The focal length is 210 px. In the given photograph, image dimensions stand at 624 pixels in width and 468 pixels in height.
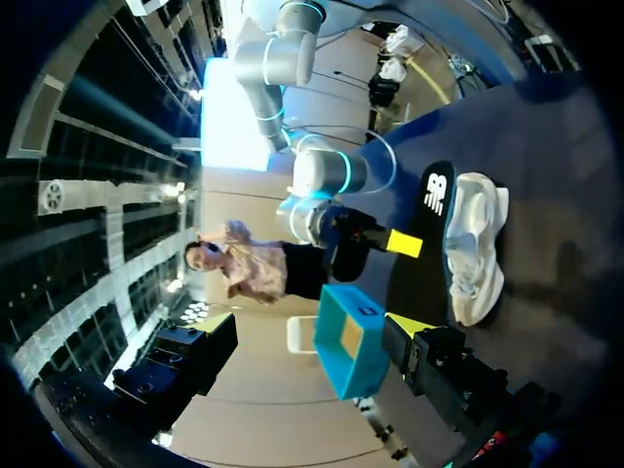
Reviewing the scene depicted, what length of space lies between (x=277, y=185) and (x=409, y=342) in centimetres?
227.0

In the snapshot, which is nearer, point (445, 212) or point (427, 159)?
point (445, 212)

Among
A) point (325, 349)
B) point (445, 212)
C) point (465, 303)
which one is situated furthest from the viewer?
point (325, 349)

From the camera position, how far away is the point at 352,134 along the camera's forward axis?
2.181 meters

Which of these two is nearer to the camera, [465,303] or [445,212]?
[465,303]

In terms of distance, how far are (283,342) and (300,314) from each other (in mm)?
471

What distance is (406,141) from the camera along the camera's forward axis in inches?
23.21

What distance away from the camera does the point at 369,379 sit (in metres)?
0.527

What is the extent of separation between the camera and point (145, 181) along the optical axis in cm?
361.0

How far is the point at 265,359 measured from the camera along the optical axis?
6.841ft

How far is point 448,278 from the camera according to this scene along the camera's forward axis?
1.314 ft

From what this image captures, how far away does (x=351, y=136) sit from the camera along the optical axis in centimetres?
219.1

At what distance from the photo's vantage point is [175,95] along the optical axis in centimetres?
335.8

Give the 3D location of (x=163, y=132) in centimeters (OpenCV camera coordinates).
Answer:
(-353.3, -256.3, 351.8)

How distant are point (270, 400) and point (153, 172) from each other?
5.266 meters

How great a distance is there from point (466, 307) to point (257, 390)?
2187 mm

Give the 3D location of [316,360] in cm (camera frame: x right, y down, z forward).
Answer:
(7.2, 147.3, 219.6)

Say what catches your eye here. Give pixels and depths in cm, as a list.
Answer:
- insole (438,195): 45.6 cm
- sneaker (475,249): 24.2 cm
